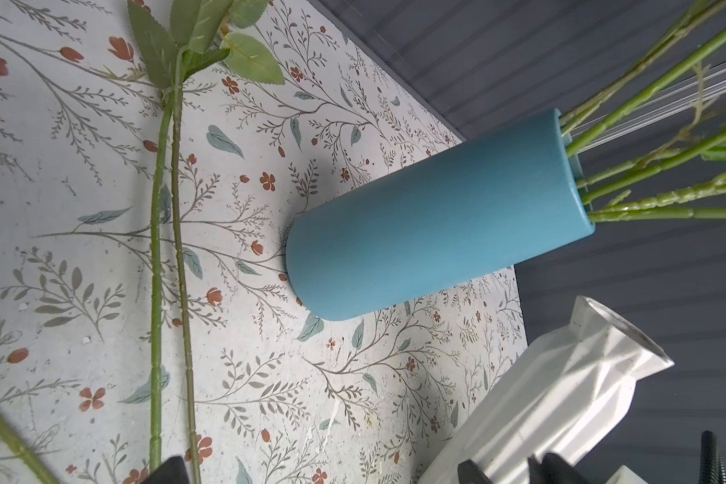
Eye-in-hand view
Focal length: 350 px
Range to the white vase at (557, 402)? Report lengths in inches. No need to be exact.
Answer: 11 inches
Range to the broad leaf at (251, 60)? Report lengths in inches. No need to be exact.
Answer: 11 inches
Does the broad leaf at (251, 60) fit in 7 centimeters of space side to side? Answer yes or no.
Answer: yes
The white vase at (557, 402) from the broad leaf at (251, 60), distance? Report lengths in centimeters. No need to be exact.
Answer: 35 centimeters
